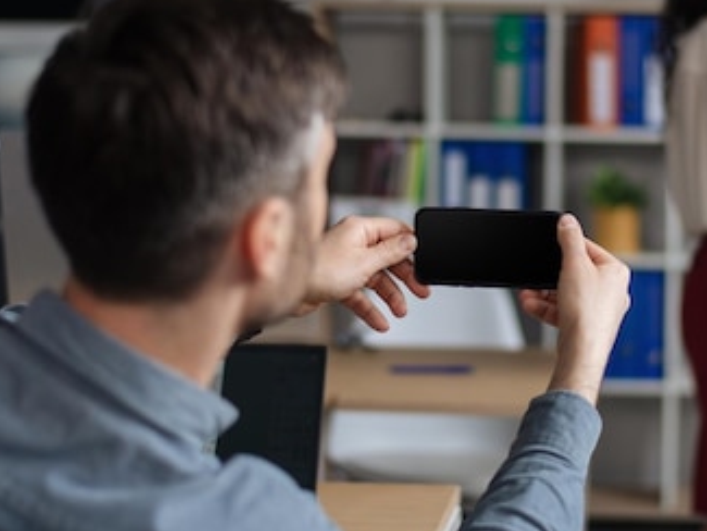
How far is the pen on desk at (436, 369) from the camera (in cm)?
382.2
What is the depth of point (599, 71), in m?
5.566
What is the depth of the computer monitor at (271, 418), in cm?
219.3
